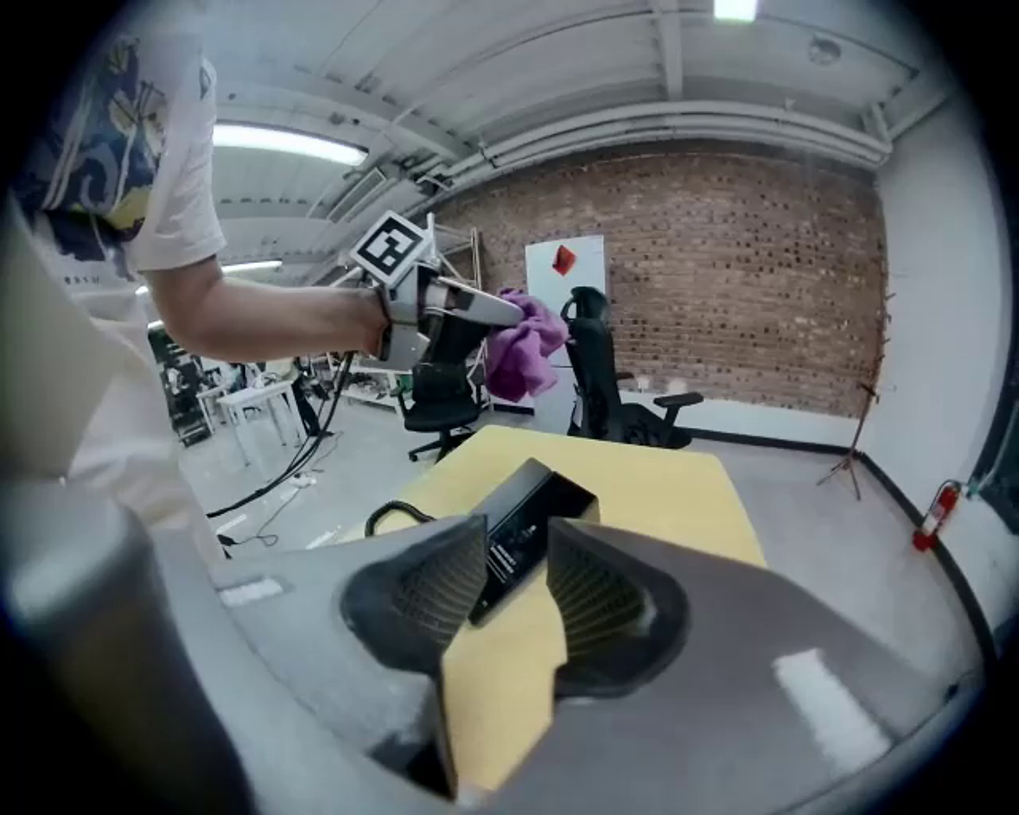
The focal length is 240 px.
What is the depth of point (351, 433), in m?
2.391
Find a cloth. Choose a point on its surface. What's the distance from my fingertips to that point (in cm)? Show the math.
Where the fingertips would meet: at (498, 519), depth ≈ 10.7 cm
Cloth: at (521, 349), depth ≈ 22.9 cm
Ahead = object depth - fingertip depth = 22.9 - 10.7 = 12.2 cm
Right of the fingertips ≈ 1.5 cm
Down from the fingertips ≈ -10.8 cm
Distance = √(ahead² + right² + down²) = √(12.2² + 1.5² + (-10.8)²) = 16.4 cm
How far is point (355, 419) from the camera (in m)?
2.767
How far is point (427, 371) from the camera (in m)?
1.772
